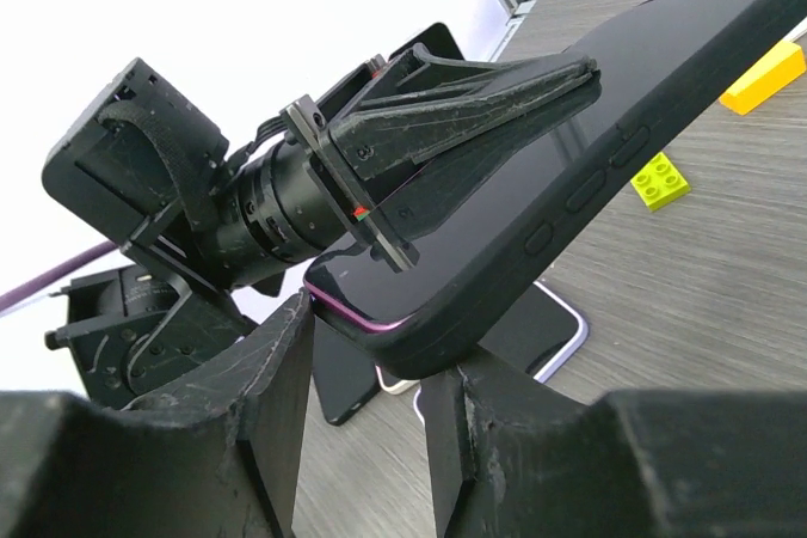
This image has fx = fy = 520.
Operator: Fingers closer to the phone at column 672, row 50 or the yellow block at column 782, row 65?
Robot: The phone sits closer.
